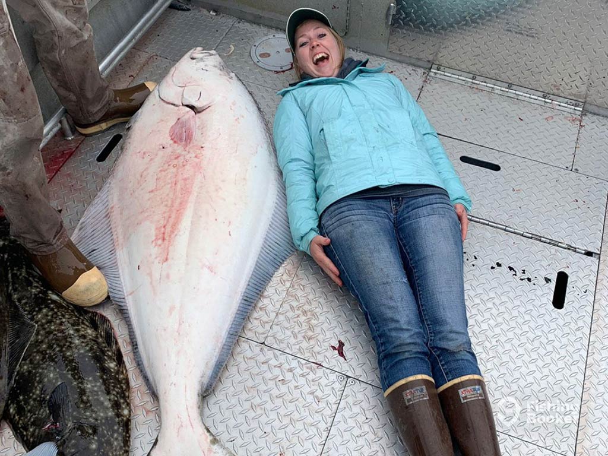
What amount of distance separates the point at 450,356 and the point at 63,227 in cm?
134

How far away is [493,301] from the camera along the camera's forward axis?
6.56ft

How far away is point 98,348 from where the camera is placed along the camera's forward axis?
5.58 ft

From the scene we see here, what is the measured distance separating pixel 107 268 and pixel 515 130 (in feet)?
6.33

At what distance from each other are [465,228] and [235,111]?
100 centimetres

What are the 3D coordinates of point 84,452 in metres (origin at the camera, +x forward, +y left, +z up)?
(1.43, 0.59, -0.60)

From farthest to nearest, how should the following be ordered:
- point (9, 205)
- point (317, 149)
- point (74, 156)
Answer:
point (74, 156) > point (317, 149) > point (9, 205)

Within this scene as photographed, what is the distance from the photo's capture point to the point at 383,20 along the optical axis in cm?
271

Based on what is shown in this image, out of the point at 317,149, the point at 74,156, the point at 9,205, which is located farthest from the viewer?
the point at 74,156

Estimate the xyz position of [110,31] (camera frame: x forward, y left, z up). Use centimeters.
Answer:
(267, 97, 98)

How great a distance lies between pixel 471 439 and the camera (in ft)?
4.98

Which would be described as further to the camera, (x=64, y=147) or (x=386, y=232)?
(x=64, y=147)

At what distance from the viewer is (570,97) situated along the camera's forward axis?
8.64 feet

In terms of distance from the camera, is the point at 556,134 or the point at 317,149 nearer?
the point at 317,149

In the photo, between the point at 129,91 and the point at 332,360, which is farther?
the point at 129,91

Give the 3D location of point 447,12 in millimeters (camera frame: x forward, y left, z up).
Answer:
(2545, -687, 1027)

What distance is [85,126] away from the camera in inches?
94.8

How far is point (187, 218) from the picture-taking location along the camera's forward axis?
1.79 m

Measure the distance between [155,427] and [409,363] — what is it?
83 cm

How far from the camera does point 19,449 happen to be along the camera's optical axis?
164 centimetres

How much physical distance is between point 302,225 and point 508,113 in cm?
137

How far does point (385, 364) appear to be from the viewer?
5.44 ft

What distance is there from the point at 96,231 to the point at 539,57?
84.2 inches
